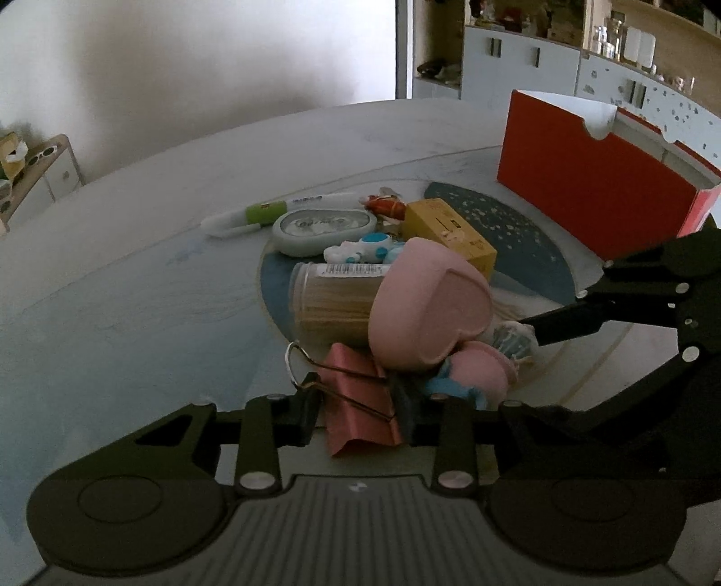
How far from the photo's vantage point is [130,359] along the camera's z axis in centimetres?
18.0

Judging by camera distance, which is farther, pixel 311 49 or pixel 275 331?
pixel 311 49

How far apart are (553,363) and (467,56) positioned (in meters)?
3.100

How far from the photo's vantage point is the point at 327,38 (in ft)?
3.002

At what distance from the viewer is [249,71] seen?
0.919m

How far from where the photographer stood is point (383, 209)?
26.2cm

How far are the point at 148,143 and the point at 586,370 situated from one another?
130.5 centimetres

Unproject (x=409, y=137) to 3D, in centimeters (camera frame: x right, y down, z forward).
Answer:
(6.9, -21.2, 40.6)

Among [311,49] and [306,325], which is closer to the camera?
[306,325]

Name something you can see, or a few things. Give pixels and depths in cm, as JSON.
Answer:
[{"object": "red open-topped bin", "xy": [586, 189], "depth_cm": 23.9}, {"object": "yellow cardboard box", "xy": [451, 235], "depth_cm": 21.2}, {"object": "pink heart-shaped box", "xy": [428, 307], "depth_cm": 13.7}, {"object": "pale round bench", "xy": [135, 289], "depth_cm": 22.3}, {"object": "pink metal binder clip", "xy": [361, 401], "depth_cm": 13.2}]

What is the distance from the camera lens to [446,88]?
98.96 inches

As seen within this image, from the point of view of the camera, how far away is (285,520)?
0.157 feet

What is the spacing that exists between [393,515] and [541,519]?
0.088 ft

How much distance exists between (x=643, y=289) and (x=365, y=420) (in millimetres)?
123

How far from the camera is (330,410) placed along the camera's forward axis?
0.136 m

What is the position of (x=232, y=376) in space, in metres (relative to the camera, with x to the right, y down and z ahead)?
(-0.070, 0.044, 0.174)

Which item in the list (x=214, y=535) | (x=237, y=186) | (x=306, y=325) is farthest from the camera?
(x=237, y=186)

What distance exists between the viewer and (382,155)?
363 mm
